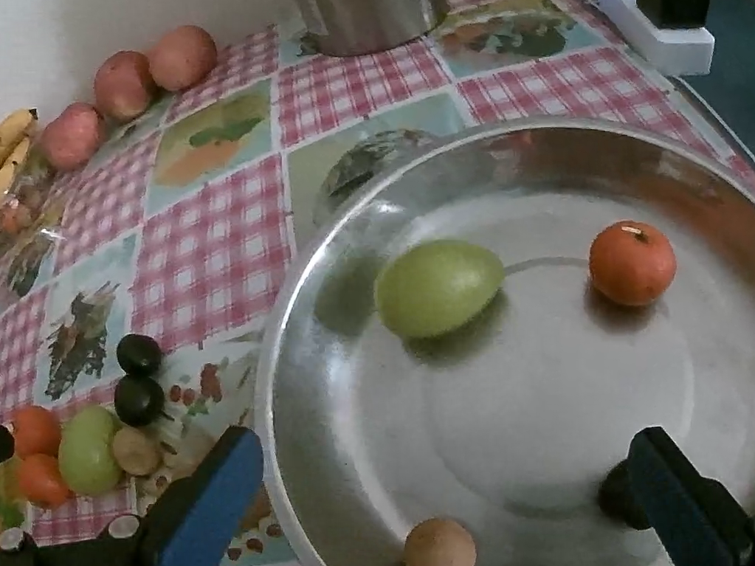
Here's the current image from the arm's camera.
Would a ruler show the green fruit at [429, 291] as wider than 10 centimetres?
no
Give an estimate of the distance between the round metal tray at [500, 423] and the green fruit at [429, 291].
6.0 centimetres
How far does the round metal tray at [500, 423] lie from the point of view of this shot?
17.7 centimetres
